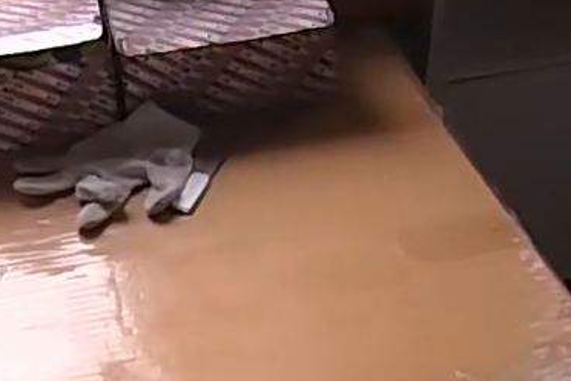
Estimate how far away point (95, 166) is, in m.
0.890
